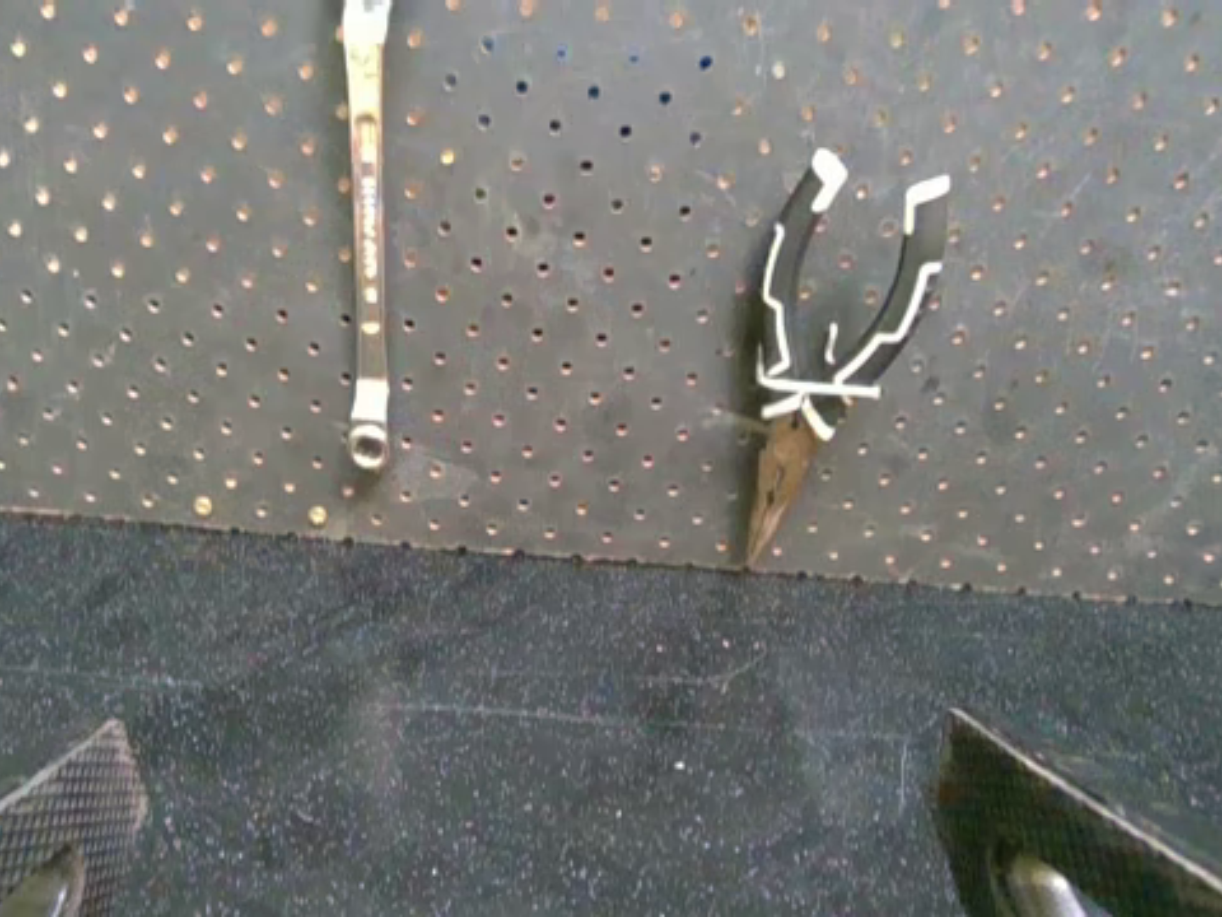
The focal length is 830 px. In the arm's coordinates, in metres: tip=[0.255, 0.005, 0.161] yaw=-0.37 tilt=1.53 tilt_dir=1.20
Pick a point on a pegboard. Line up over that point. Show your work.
Pegboard: pixel (52, 255)
Spot straight below the gripper: below the image
Gap right in the image ~ -0.199 m
Gap up in the image ~ 0.245 m
Image right, in the arm's axes = (cos(yaw), sin(yaw)) = (cos(-0.37), sin(-0.37)) = (0.932, -0.362)
Image up, in the arm's axes = (-sin(yaw), cos(yaw)) = (0.362, 0.932)
Move = gap right * image right + gap up * image up = -0.199 * (0.932, -0.362) + 0.245 * (0.362, 0.932) = (-0.097, 0.300) m
Goal = tip + move = (0.255, 0.005) + (-0.097, 0.300) = (0.158, 0.305) m
Length of the move = sqrt((-0.097)**2 + 0.300**2) = 0.315 m
Lined up before the move (within 0.02 m)? 0.315 >= 0.02, so no
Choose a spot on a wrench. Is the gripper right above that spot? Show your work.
Wrench: pixel (372, 255)
Spot straight below the gripper: below the image
Gap right in the image ~ -0.069 m
Gap up in the image ~ 0.242 m
Image right, in the arm's axes = (cos(yaw), sin(yaw)) = (cos(-0.37), sin(-0.37)) = (0.932, -0.362)
Image up, in the arm's axes = (-sin(yaw), cos(yaw)) = (0.362, 0.932)
Move = gap right * image right + gap up * image up = -0.069 * (0.932, -0.362) + 0.242 * (0.362, 0.932) = (0.023, 0.251) m
Goal = tip + move = (0.255, 0.005) + (0.023, 0.251) = (0.278, 0.256) m
Length of the move = sqrt(0.023**2 + 0.251**2) = 0.252 m
Lined up (within 0.02 m)? 0.252 >= 0.02, so no
